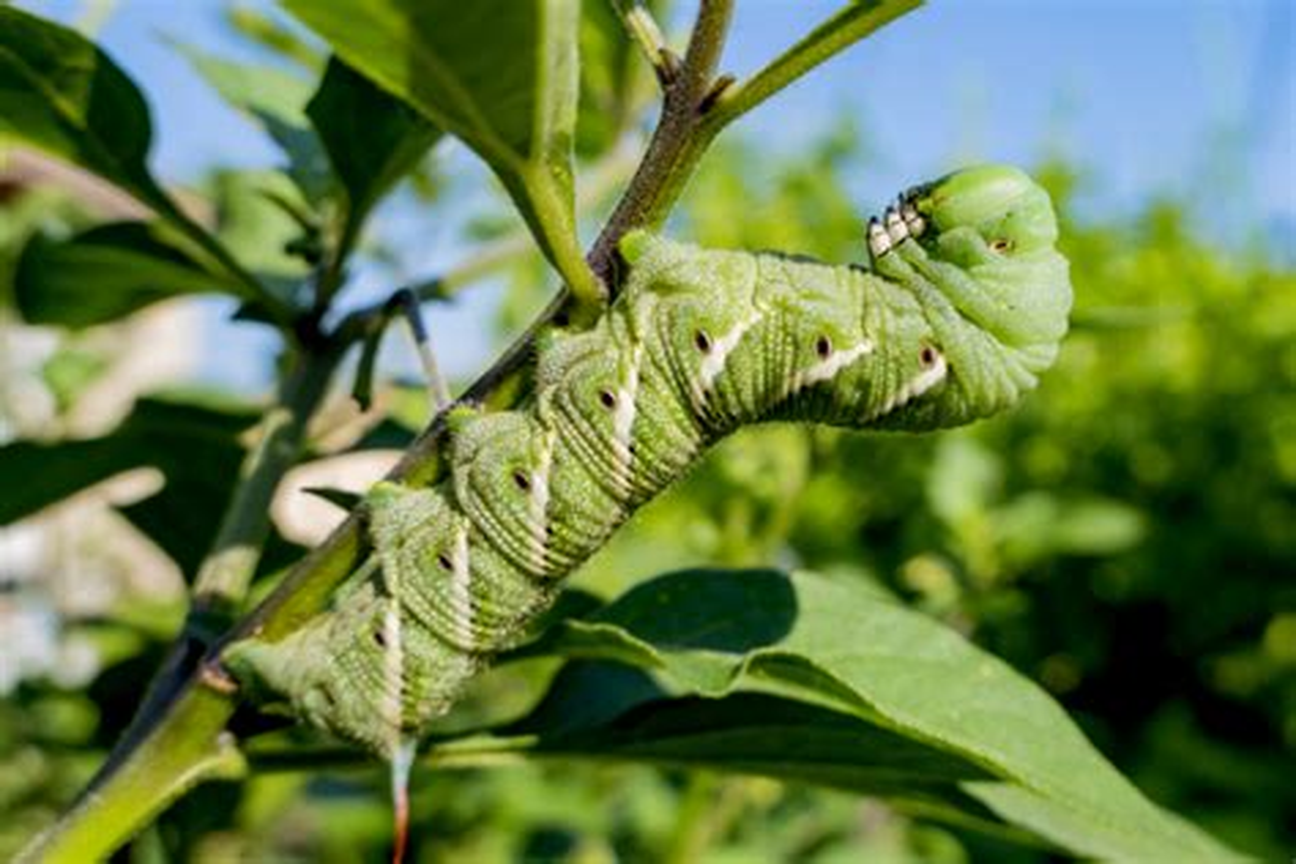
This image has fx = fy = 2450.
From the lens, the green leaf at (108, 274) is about 25.1cm away.
